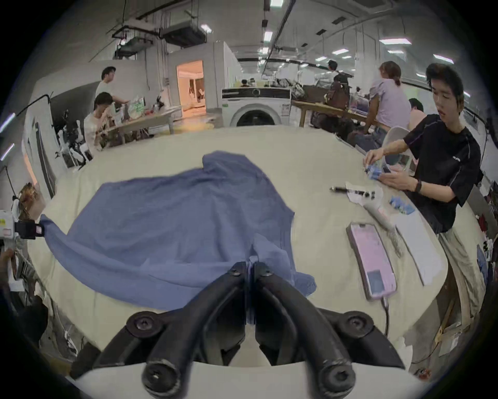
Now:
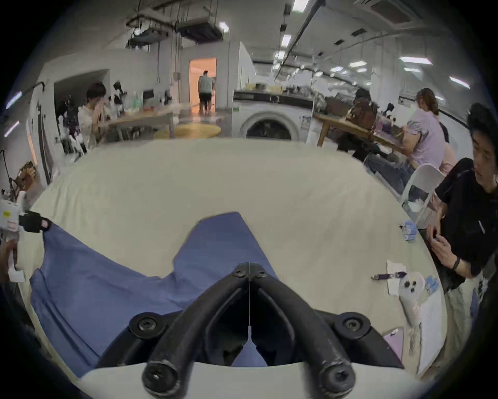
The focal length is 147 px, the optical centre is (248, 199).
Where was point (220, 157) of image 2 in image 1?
[216, 139]
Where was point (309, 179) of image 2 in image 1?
[283, 144]
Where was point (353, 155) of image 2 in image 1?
[338, 136]
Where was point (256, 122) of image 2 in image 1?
[244, 115]
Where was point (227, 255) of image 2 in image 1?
[224, 175]
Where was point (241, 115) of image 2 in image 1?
[230, 110]
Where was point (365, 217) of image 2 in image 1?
[327, 161]
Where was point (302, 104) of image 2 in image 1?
[282, 94]
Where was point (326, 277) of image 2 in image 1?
[291, 185]
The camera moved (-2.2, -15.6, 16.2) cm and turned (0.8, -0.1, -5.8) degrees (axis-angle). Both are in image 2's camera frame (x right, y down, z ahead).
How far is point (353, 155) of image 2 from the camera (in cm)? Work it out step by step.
Match in image 1: (338, 136)
Lens distortion: too large to triangulate
Depth ≈ 153.4 cm
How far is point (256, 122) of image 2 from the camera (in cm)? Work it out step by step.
Match in image 1: (244, 115)
Lens distortion: too large to triangulate
Depth ≈ 99.0 cm
